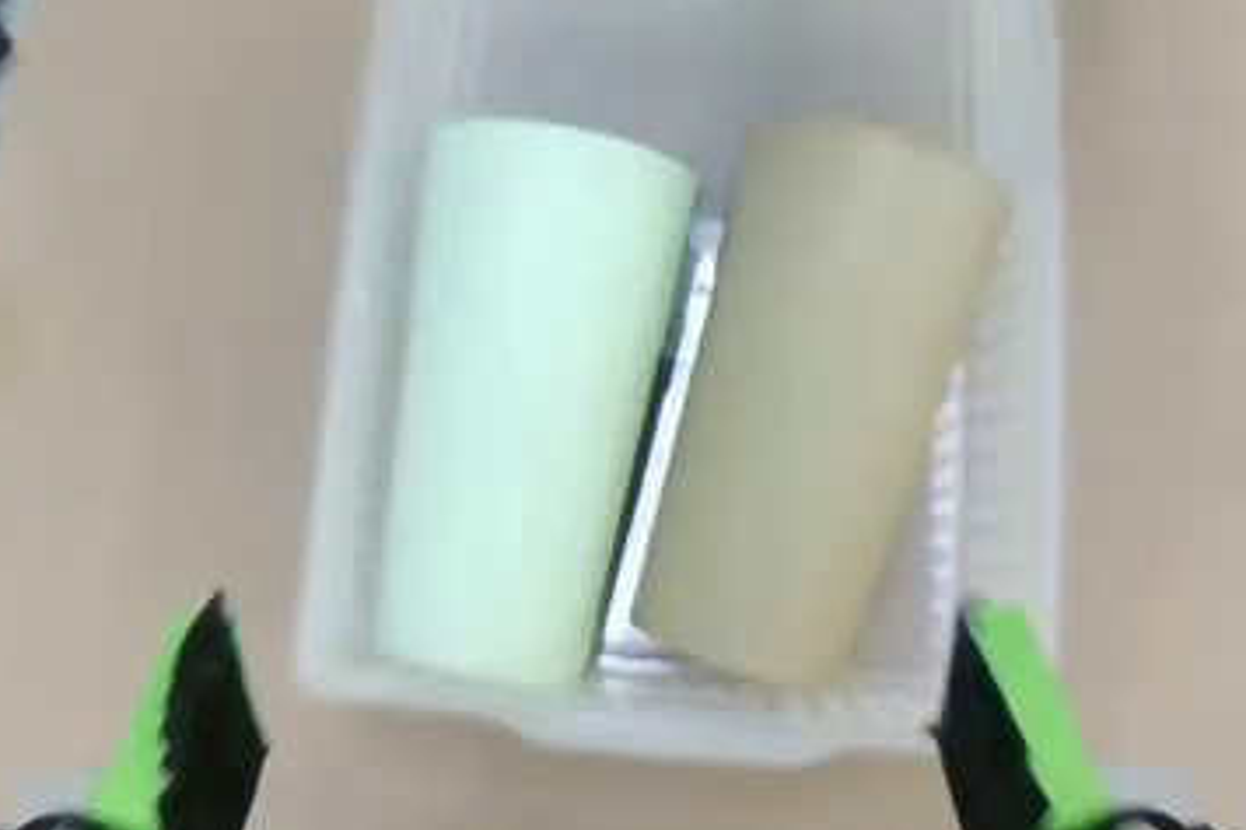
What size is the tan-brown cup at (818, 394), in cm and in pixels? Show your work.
Actual size ≈ 15.4 cm
Endpoints: (743, 674), (891, 130)
Apparent size = √((891 − 743)² + (674 − 130)²) = 564 px
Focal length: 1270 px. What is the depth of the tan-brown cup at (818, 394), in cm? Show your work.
Distance from the camera = focal length × actual size ÷ apparent size = 1270 × 15.4 ÷ 564 = 34.7 cm
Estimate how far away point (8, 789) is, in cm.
39.5
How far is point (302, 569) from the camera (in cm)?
41.7
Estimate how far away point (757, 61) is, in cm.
46.9
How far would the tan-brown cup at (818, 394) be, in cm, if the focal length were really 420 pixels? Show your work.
Distance from the camera = focal length × actual size ÷ apparent size = 420 × 15.4 ÷ 564 = 11.5 cm
